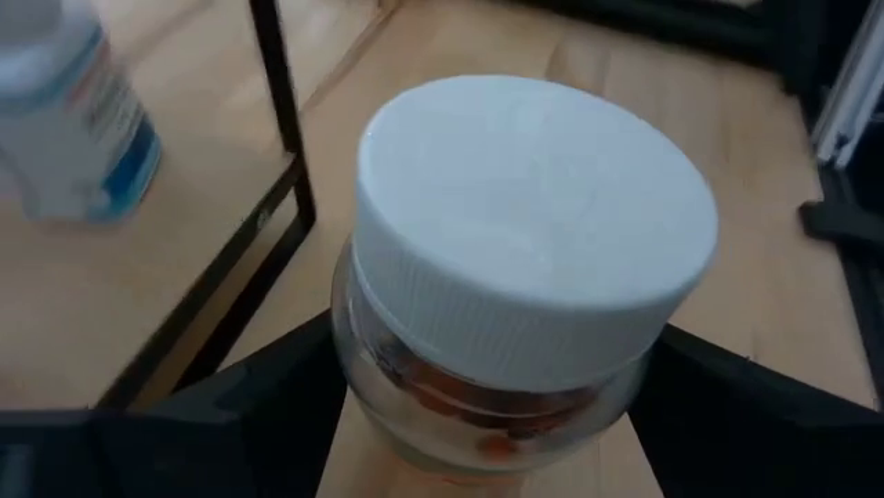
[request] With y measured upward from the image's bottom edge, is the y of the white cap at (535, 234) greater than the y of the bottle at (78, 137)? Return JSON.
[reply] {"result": "no"}
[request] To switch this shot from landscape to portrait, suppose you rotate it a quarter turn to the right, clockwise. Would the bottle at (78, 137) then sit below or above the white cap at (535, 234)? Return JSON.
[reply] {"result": "above"}
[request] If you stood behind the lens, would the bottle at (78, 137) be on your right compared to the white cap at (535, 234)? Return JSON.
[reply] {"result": "no"}
